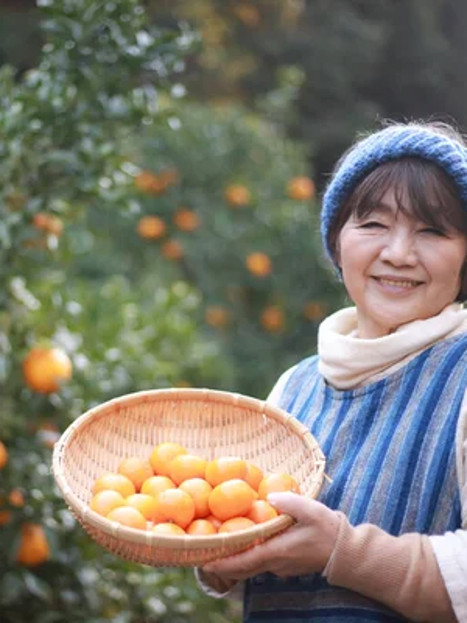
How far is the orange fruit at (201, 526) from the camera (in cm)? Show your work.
Endpoints: (186, 529), (217, 529)
Real size: about 4.9 cm
Size in the image = 217 - 186 = 31 px
Focal length: about 800 px
Depth = focal length * real size / size in the image = 800 * 4.9 / 31 = 126.5 cm
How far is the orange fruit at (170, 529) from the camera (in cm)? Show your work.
Endpoints: (150, 528), (186, 534)
Real size: about 5.5 cm
Size in the image = sqrt((186 - 150)^2 + (534 - 528)^2) = 36 px
Depth = focal length * real size / size in the image = 800 * 5.5 / 36 = 122.2 cm
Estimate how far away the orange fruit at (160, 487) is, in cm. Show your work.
Endpoints: (140, 492), (170, 479)
Real size: about 5.5 cm
Size in the image = sqrt((170 - 140)^2 + (492 - 479)^2) = 33 px
Depth = focal length * real size / size in the image = 800 * 5.5 / 33 = 133.3 cm
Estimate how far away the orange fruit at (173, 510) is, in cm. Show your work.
Endpoints: (179, 488), (179, 526)
Real size: about 6.0 cm
Size in the image = 526 - 488 = 38 px
Depth = focal length * real size / size in the image = 800 * 6.0 / 38 = 126.3 cm
